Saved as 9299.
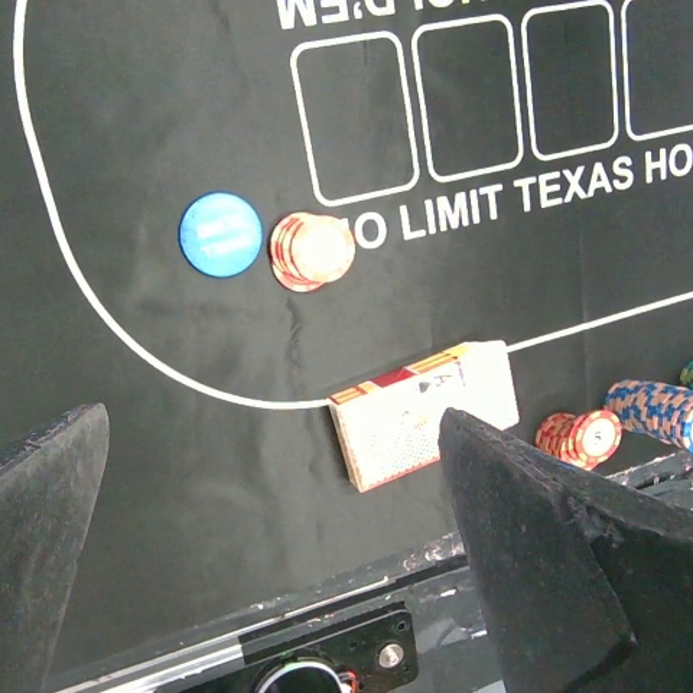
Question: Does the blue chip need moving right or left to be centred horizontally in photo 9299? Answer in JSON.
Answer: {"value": "right"}

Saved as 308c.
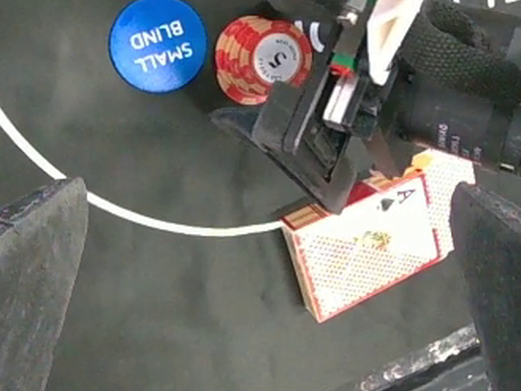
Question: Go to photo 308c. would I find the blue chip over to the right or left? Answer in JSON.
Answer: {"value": "left"}

